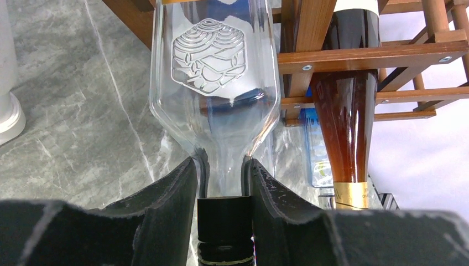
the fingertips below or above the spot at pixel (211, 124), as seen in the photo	below
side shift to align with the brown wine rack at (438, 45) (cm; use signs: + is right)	+15.5
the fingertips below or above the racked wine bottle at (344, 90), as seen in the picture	below
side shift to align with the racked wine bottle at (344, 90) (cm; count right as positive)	+10.8
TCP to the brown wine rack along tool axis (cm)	8.0
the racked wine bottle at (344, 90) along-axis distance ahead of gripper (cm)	9.2
